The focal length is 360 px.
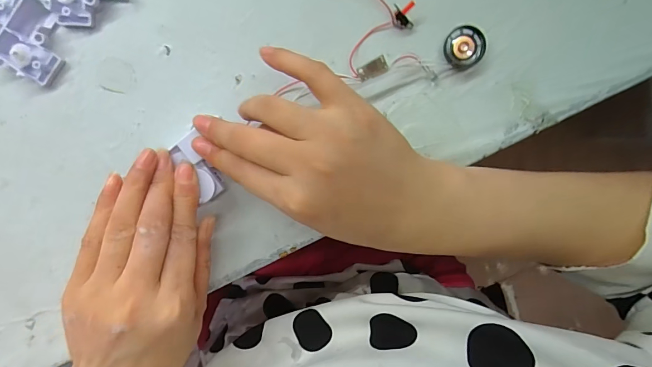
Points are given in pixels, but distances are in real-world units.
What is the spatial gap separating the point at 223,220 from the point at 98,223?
7.6 centimetres

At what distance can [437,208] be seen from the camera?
20.2cm

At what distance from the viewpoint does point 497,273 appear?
3.211 feet

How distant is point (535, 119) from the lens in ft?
0.806

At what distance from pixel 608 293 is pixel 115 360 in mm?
306

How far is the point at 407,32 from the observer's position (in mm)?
239

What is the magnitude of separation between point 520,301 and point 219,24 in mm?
1024

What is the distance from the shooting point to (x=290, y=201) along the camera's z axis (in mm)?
183

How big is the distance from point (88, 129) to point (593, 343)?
31.5 centimetres

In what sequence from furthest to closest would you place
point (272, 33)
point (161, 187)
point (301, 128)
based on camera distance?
point (272, 33) > point (161, 187) > point (301, 128)

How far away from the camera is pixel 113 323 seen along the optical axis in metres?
0.186

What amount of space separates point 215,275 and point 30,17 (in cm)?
20.8

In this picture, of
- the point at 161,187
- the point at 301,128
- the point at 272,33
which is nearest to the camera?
the point at 301,128

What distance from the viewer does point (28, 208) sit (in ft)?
0.832

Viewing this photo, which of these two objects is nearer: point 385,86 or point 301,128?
point 301,128

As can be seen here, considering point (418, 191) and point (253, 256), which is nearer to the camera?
point (418, 191)

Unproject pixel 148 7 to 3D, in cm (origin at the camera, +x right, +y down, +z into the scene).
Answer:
(-11.7, -11.6, 23.9)

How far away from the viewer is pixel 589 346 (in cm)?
16.1

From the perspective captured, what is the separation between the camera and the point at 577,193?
209mm

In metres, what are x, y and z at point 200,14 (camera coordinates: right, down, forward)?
(-0.082, -0.111, 0.237)

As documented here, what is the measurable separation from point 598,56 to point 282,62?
0.210 meters

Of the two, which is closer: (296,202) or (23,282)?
(296,202)

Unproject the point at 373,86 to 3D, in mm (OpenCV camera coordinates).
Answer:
(32, -65, 243)
